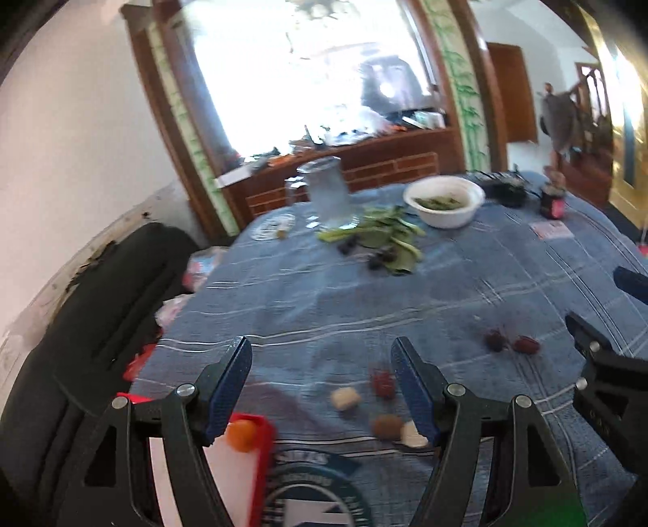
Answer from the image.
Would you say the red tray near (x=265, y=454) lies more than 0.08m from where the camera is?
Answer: Yes.
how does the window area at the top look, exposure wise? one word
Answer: Overexposed
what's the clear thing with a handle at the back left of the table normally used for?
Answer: It's used for holding and pouring drinks.
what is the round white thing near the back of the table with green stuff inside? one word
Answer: Bowl
